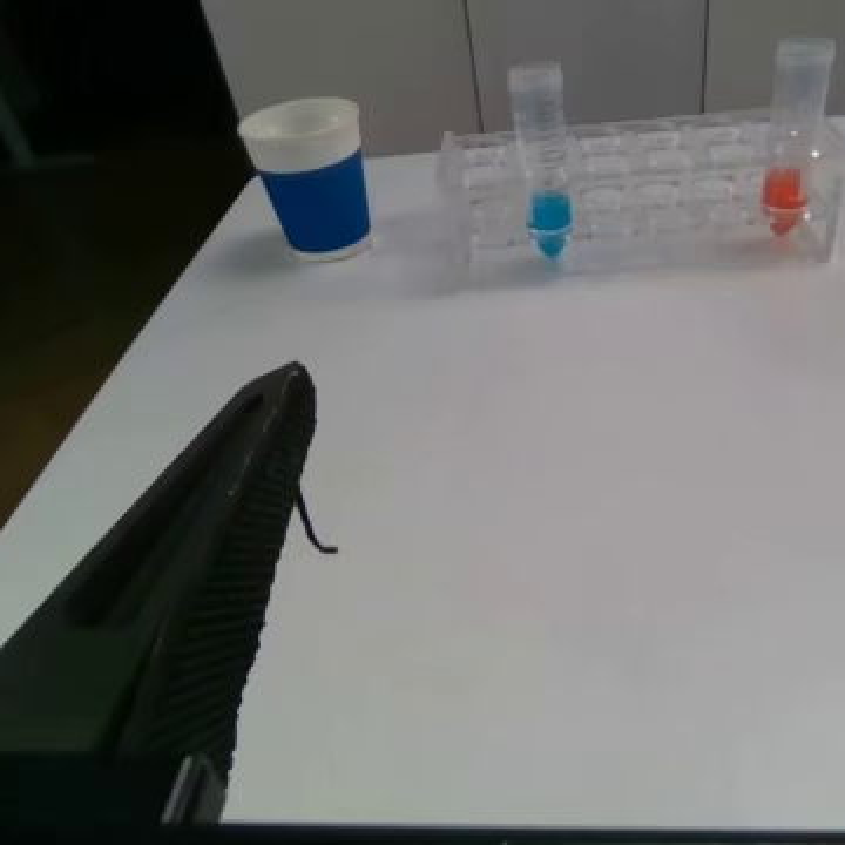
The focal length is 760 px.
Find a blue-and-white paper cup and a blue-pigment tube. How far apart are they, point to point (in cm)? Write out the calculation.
Blue-and-white paper cup: at (301, 137), depth ~ 46.6 cm
Blue-pigment tube: at (536, 80), depth ~ 43.7 cm
Offset across the image ~ 14.6 cm
Depth offset = 46.6 - 43.7 = 2.9 cm
Total distance = sqrt(offset across the image**2 + depth offset**2) = sqrt(14.6**2 + 2.9**2) = 14.9 cm
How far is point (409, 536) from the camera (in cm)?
32.9
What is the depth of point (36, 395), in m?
1.782
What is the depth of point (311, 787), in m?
0.250
